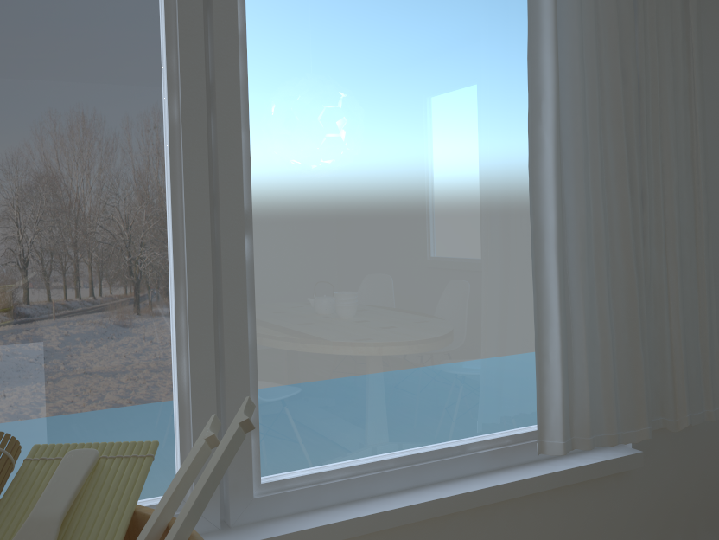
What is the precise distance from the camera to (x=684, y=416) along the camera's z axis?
8.08 feet

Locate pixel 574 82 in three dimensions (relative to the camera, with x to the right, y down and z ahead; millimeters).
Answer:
(644, -561, 2266)

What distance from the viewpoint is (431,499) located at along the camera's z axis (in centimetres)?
214

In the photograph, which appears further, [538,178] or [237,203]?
[538,178]

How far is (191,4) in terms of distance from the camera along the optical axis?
1878 millimetres

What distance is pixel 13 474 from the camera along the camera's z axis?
178cm

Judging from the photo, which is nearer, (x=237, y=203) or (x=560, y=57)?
(x=237, y=203)

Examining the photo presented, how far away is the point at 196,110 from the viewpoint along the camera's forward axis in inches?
74.6

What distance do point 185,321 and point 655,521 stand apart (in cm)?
174

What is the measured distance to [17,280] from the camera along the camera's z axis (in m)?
1.76

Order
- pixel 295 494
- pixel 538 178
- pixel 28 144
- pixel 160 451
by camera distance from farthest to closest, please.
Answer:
pixel 538 178 > pixel 295 494 > pixel 160 451 > pixel 28 144

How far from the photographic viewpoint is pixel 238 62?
1.94 m

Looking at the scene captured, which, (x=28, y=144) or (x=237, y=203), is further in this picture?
(x=237, y=203)

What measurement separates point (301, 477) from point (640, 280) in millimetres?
1193

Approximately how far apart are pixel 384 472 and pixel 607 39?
1.46 m

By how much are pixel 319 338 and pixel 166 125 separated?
69 centimetres

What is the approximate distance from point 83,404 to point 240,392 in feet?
1.24

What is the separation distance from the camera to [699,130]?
2525 mm

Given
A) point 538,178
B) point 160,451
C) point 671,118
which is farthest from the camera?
point 671,118

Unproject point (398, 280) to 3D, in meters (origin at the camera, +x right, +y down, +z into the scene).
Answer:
(0.11, 0.03, 2.22)

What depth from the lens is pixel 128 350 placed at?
1.88 meters

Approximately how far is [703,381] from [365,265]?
4.18 feet

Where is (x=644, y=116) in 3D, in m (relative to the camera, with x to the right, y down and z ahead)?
(0.90, -0.49, 2.40)
